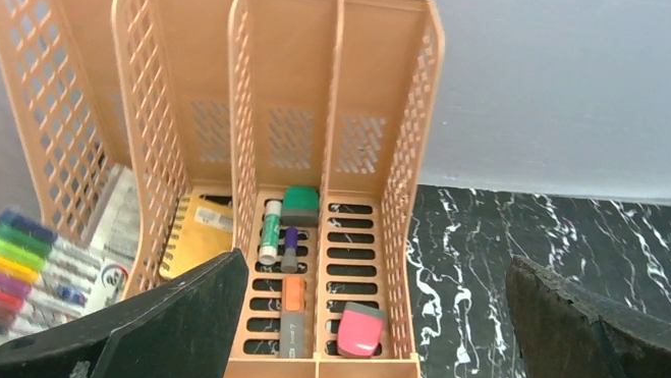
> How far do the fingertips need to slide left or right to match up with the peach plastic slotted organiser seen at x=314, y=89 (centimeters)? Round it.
left: 7 centimeters
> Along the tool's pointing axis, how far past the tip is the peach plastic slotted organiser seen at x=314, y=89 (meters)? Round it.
approximately 0.31 meters
